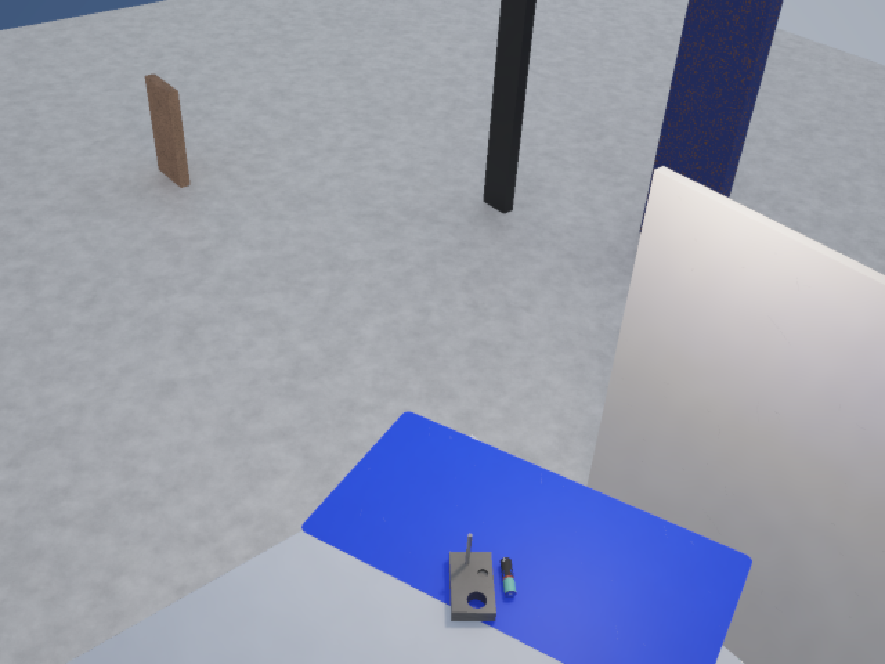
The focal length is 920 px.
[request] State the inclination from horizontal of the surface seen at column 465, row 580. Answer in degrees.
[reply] Approximately 0°.
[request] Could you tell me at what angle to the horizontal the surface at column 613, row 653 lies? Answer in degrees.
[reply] Approximately 0°.
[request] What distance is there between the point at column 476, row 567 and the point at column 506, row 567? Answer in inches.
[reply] Approximately 1.5 inches.
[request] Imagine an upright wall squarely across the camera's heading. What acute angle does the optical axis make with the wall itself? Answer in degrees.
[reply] Approximately 53°.
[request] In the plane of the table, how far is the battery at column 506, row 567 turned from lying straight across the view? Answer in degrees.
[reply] Approximately 86°.
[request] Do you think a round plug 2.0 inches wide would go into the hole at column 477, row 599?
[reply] No.
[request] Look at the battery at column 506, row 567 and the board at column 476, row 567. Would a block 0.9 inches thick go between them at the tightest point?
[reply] No.
